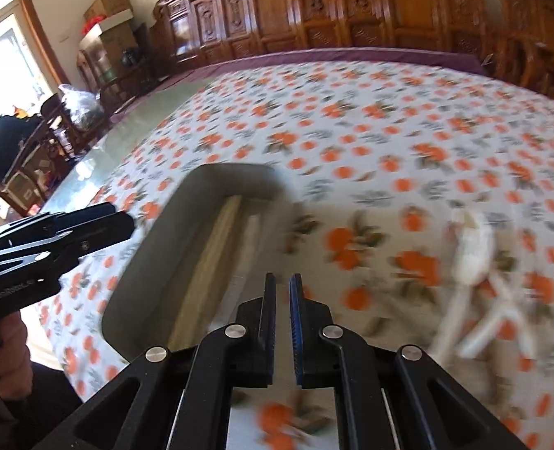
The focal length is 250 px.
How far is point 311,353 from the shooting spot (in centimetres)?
7.2

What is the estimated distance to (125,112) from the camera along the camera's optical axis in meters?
1.22

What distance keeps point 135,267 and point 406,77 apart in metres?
0.57

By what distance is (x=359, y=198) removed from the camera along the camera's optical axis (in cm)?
25.4

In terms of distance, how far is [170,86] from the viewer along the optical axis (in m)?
1.27

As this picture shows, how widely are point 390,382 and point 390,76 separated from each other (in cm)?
54.3

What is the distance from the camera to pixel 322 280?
8.32 inches

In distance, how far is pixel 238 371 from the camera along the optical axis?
66mm

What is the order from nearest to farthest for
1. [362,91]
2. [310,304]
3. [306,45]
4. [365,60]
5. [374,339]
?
[310,304] → [374,339] → [362,91] → [365,60] → [306,45]

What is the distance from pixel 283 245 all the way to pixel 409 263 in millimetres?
118

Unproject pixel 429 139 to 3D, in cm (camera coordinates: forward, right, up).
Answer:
(28.2, 20.4, 11.4)

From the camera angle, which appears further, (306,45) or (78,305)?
(306,45)

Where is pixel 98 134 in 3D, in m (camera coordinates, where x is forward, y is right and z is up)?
(1.381, -1.263, 0.625)

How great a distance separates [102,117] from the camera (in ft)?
4.56

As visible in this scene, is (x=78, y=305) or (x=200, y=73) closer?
(x=78, y=305)

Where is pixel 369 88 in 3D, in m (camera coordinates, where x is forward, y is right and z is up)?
(0.403, 0.171, 0.254)

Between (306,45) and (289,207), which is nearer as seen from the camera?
(289,207)

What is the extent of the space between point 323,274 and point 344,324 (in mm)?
48

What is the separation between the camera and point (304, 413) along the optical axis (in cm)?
14.7

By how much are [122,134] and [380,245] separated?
0.75 metres

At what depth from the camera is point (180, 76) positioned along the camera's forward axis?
1380 millimetres

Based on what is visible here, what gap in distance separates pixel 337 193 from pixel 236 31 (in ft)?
4.69

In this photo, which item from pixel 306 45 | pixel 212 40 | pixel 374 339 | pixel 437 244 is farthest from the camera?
pixel 212 40
